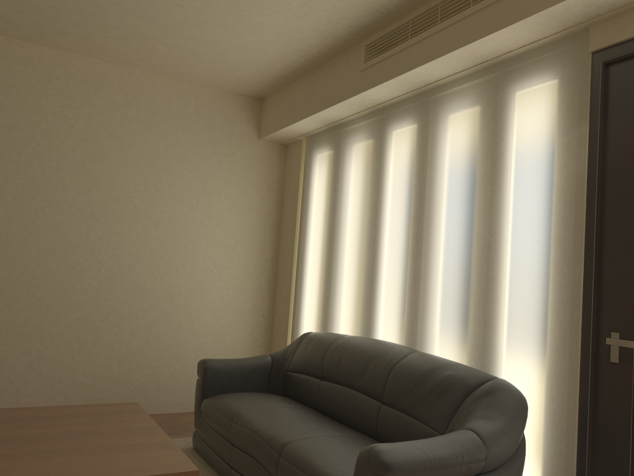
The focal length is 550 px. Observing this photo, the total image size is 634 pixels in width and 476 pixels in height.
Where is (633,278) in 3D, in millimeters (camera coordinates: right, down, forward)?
(1377, 176, 2388)

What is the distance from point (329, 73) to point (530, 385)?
2721 mm

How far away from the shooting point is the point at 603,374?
2.46 metres

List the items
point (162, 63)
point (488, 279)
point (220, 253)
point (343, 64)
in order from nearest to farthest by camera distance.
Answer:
point (488, 279)
point (343, 64)
point (162, 63)
point (220, 253)

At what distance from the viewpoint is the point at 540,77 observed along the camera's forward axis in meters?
2.88

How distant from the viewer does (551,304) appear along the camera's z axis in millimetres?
2682

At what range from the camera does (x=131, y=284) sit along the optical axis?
4751 mm

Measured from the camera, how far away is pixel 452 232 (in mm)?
3326

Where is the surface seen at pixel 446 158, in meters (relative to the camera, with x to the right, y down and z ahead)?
(0.81, -0.50, 3.43)

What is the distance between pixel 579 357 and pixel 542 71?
4.79 ft

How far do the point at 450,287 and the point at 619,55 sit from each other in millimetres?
1494

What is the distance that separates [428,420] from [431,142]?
1.76m

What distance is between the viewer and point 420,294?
3.52 meters

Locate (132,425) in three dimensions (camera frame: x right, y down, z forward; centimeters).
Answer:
(-93, 94, 277)

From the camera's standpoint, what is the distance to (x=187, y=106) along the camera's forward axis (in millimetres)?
5040

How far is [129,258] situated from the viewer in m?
4.75

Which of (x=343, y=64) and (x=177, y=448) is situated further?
(x=343, y=64)

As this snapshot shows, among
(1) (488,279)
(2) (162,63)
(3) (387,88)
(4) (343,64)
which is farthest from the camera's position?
(2) (162,63)

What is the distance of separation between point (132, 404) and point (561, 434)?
230 cm

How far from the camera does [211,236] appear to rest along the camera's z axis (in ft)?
16.8

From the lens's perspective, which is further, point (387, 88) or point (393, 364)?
point (387, 88)

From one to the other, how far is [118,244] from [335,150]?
2.02 m

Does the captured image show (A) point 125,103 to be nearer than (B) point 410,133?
No
